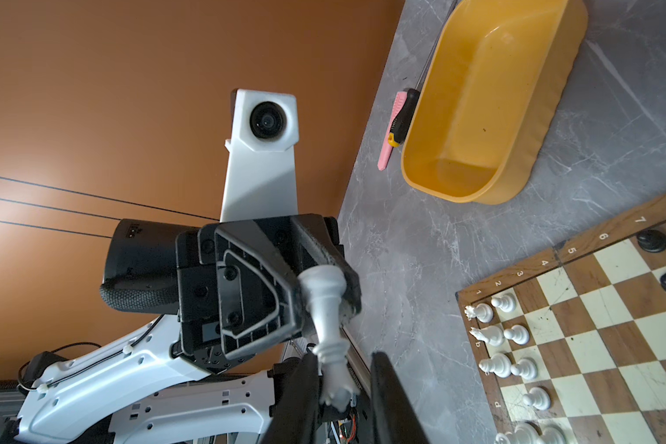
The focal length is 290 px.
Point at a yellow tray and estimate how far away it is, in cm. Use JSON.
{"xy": [477, 104], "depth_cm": 40.4}
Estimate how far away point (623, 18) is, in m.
0.278
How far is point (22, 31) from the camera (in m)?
0.468
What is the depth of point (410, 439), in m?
0.061
